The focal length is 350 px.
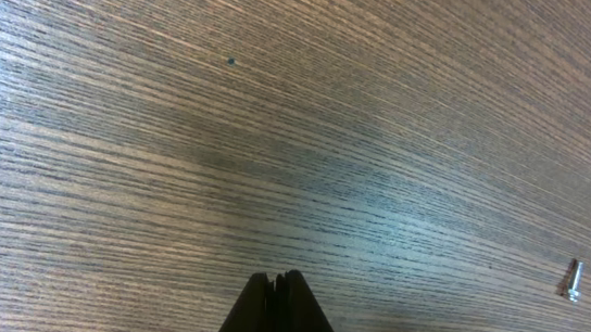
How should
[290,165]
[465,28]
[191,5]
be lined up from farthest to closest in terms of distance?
[465,28], [290,165], [191,5]

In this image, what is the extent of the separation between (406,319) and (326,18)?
13.0cm

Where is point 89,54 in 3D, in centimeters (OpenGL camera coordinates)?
(-5.6, 3.0, -9.3)

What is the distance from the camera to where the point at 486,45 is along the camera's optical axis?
14.9cm

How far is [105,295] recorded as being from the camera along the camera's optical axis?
0.105 m

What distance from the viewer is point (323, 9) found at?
118 mm

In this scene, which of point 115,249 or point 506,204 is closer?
point 115,249

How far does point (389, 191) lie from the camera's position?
142 mm

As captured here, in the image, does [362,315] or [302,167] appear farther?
[362,315]

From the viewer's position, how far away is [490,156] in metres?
0.161

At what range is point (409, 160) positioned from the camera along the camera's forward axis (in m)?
0.143

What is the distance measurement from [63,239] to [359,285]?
10.7cm

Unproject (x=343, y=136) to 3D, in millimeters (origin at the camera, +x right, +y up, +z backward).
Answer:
(17, 11, -129)

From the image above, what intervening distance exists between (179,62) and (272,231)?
0.064m

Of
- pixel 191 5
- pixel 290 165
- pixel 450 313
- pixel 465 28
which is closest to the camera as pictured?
pixel 191 5

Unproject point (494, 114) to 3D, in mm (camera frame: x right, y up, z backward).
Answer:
(87, 23, -158)

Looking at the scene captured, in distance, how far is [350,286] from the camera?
0.143 metres

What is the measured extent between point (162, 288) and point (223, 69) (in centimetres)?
7.2

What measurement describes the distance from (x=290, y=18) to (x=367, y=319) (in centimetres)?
12.2

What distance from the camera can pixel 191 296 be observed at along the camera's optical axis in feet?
0.382

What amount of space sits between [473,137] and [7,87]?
0.166 metres

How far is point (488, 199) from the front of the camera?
0.166 m

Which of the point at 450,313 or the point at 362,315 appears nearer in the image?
the point at 362,315
